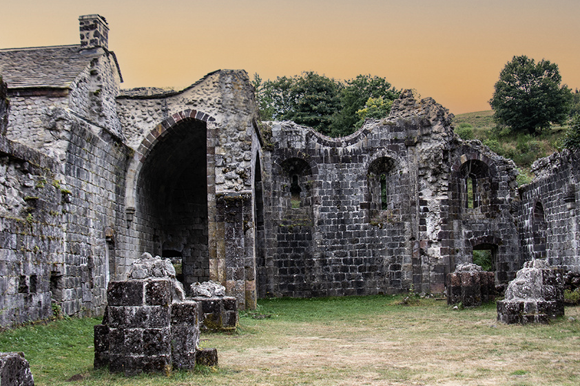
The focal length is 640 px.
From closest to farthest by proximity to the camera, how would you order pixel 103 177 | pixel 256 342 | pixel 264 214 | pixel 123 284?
pixel 123 284 → pixel 256 342 → pixel 103 177 → pixel 264 214

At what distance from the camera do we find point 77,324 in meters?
13.0

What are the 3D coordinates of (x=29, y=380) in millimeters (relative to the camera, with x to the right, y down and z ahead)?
(-1359, 981, 3283)

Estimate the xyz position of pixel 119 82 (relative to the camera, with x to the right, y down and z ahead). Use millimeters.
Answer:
(-5114, -3308, 19518)

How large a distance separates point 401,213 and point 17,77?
44.2 ft

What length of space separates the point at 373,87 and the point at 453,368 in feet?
116

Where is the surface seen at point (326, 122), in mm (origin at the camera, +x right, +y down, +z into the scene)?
(2289, -4298, 39853)

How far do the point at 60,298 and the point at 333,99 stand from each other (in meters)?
28.8

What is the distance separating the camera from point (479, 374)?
7.15 metres

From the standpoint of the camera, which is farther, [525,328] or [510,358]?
[525,328]

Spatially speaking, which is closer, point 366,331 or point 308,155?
point 366,331

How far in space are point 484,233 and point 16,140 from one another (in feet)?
52.3

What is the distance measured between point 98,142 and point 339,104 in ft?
84.0

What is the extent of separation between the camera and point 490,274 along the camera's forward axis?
17395mm

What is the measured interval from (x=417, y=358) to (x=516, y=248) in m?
15.9

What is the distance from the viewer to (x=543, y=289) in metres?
12.6

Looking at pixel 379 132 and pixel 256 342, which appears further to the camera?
pixel 379 132

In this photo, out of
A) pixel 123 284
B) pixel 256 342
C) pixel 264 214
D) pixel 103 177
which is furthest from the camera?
pixel 264 214

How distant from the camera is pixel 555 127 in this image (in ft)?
129

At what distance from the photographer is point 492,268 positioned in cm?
2392

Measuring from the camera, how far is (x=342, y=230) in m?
23.3

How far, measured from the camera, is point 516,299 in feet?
41.2

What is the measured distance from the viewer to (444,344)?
1004cm
